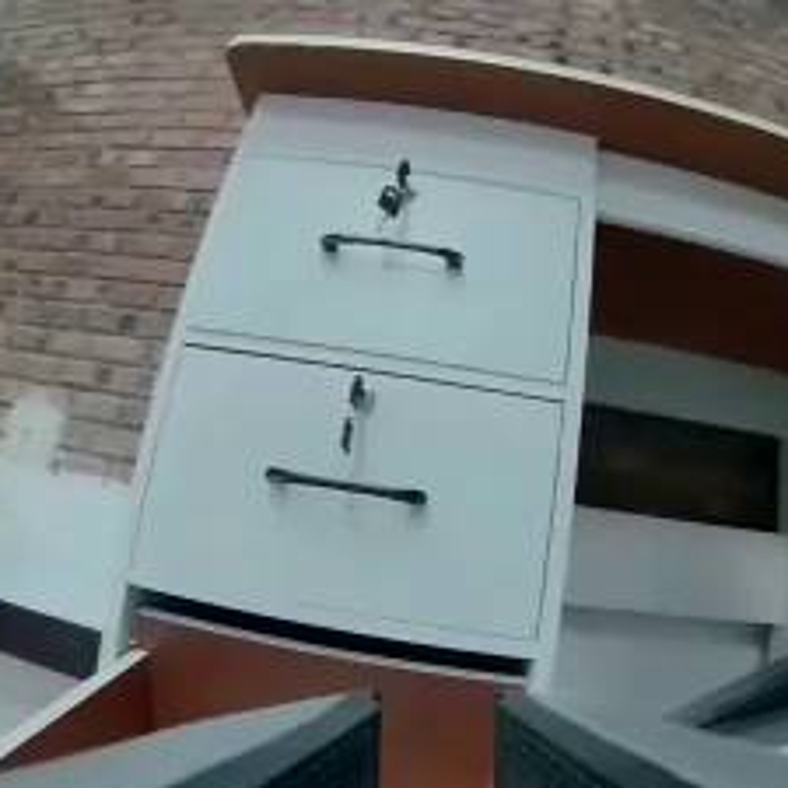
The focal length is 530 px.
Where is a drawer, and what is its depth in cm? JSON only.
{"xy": [243, 537], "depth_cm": 36.0}
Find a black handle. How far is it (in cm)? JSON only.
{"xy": [401, 495], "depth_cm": 35.9}
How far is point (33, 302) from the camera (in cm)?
97.1
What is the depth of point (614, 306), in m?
0.729
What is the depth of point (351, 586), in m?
0.357
